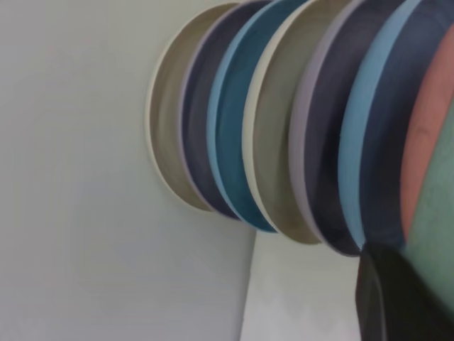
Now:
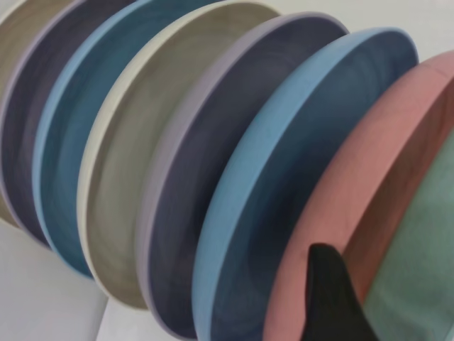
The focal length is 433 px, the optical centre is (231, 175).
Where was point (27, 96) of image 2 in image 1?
[196, 87]
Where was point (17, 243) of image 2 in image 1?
[186, 208]
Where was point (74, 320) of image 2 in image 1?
[228, 276]
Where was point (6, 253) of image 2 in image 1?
[180, 216]
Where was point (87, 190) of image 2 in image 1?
[251, 139]
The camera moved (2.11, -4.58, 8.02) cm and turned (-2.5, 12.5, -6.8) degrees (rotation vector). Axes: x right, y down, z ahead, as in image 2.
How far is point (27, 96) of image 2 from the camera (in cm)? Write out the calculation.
Same point in image 1: (196, 87)
Lens distortion: small
Without the rotation = (196, 87) rotated by (2.5, -12.5, 6.8) degrees = (110, 54)
Disparity in x = 110 - 27 = 83 px
Pixels from centre = 110 - 231 = -121 px
Depth = (focal length · move right - pixels from centre · move ahead) / disparity = (433 · 2.11 - (-121) · 8.02) / 83 = (913.63 - (-970.42)) / 83 = 1884.05 / 83 = 22.7 cm
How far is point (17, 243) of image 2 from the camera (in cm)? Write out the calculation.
Same point in image 1: (186, 208)
Lens distortion: small
Without the rotation = (186, 208) rotated by (2.5, -12.5, 6.8) degrees = (84, 179)
Disparity in x = 84 - 17 = 67 px
Pixels from centre = 84 - 231 = -147 px
Depth = (focal length · move right - pixels from centre · move ahead) / disparity = (433 · 2.11 - (-147) · 8.02) / 67 = (913.63 - (-1178.94)) / 67 = 2092.57 / 67 = 31.2 cm
